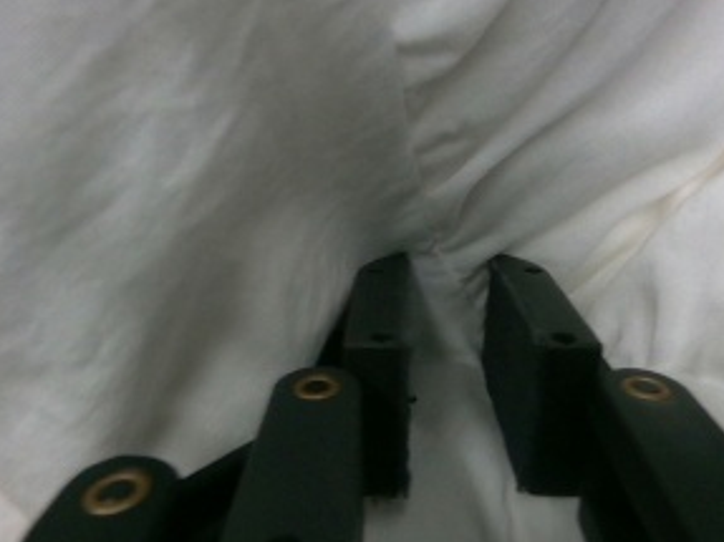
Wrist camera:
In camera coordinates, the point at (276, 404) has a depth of 0.07 metres.
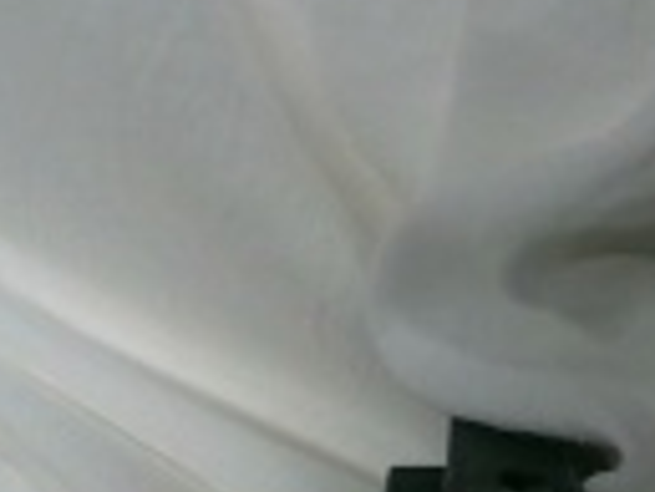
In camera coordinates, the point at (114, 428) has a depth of 0.13 metres.
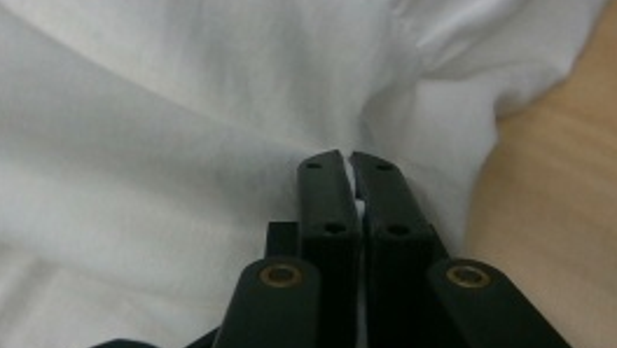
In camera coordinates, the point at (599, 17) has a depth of 0.13 metres.
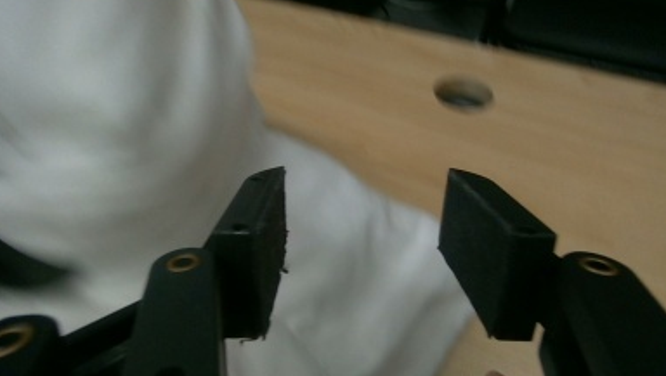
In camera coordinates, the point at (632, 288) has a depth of 0.06 metres.
